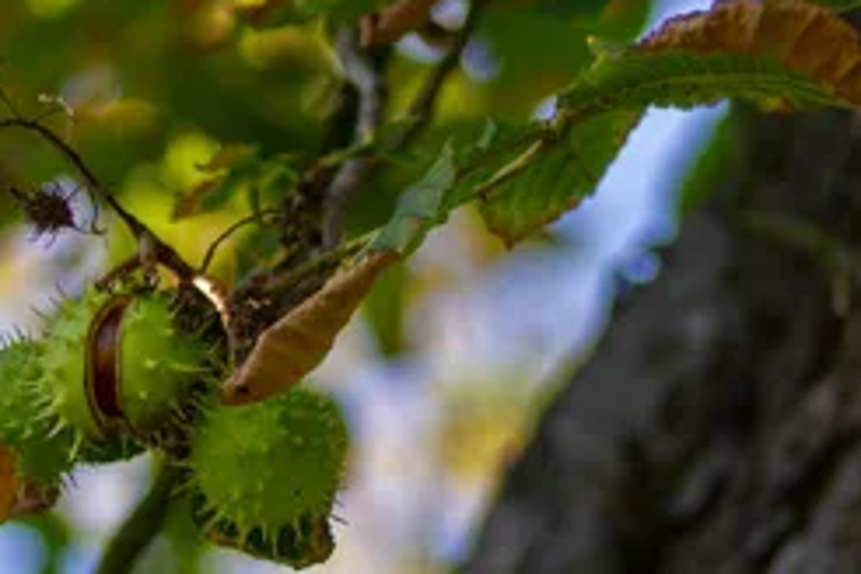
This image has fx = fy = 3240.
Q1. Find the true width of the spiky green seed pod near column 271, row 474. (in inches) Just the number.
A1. 2

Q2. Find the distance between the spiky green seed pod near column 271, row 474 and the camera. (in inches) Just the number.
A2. 40

